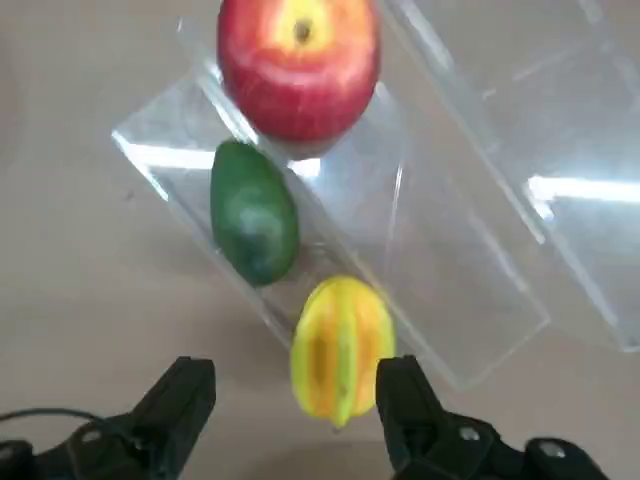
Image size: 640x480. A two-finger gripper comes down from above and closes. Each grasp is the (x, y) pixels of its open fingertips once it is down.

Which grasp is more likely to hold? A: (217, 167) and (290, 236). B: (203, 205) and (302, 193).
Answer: B

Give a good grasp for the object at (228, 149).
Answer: [[197, 222], [310, 200]]

